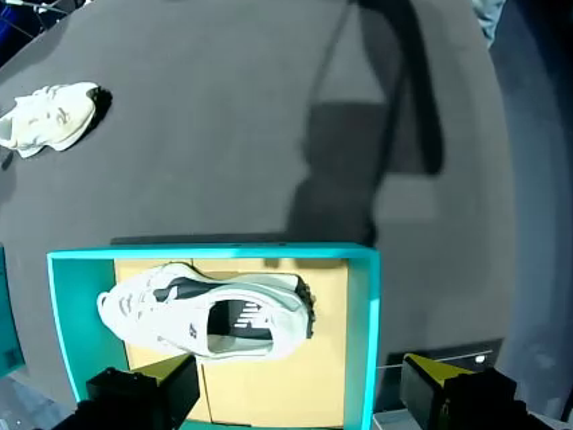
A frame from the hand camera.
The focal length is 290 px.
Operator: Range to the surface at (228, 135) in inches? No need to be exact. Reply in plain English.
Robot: Close to 15 in.
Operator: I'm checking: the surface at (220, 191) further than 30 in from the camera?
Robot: No.
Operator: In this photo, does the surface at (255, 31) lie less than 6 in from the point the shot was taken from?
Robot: No.
